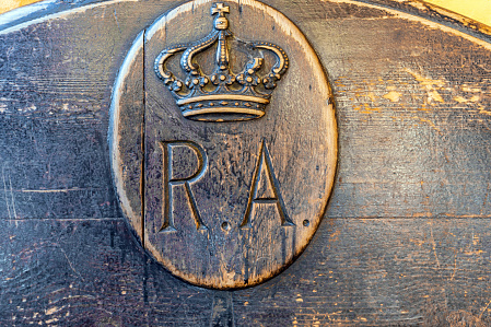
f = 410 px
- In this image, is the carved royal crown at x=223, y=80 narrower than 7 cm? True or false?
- false
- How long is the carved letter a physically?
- 9.1 cm
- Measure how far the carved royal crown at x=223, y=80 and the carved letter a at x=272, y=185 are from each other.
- 11.8 cm
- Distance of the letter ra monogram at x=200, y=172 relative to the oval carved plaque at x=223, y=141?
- 3.9 cm
